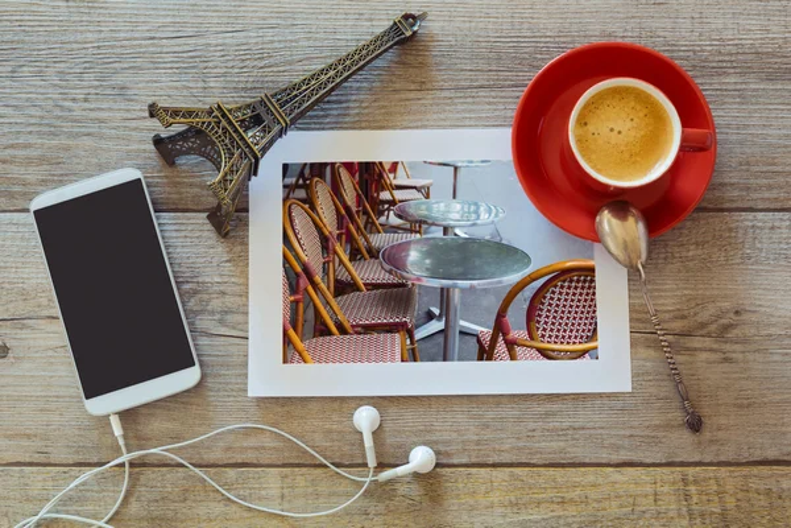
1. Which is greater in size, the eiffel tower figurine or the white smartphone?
the eiffel tower figurine
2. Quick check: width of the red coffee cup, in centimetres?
~6 cm
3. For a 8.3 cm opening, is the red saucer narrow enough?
no
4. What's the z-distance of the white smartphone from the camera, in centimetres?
~52 cm
